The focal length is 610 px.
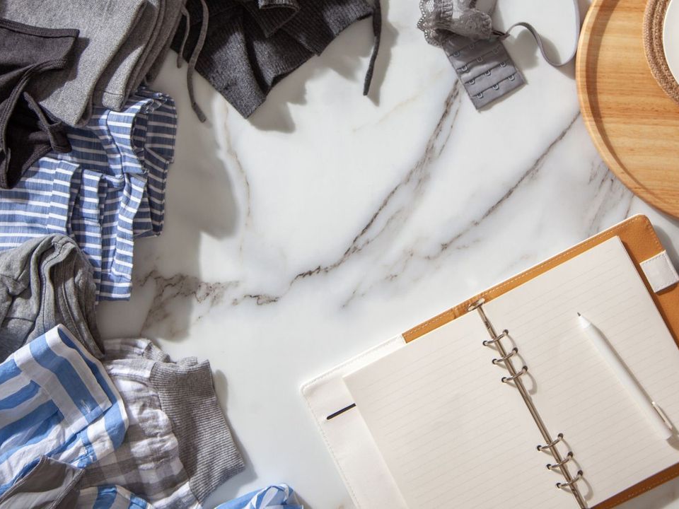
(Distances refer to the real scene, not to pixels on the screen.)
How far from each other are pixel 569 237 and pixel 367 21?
1.29 ft

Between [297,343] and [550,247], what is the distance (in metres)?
0.36

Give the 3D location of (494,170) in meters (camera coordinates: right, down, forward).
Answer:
(0.21, -0.11, 0.80)

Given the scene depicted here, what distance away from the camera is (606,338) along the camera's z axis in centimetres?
75

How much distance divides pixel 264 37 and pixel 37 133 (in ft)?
1.01

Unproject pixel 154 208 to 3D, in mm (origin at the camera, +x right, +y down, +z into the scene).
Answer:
(-243, -60, 799)

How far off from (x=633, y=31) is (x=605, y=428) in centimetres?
49

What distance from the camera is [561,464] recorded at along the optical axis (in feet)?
2.42

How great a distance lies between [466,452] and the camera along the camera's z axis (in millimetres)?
747

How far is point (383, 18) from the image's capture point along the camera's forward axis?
81 cm

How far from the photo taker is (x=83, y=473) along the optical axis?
734mm

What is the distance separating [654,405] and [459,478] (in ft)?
0.83

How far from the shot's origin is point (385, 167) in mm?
809

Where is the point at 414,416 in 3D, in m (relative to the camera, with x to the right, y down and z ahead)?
(0.09, 0.20, 0.75)

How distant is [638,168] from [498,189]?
168 millimetres

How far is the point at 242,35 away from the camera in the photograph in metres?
0.78

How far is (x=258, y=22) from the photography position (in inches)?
30.3

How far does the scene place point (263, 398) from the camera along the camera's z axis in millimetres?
815
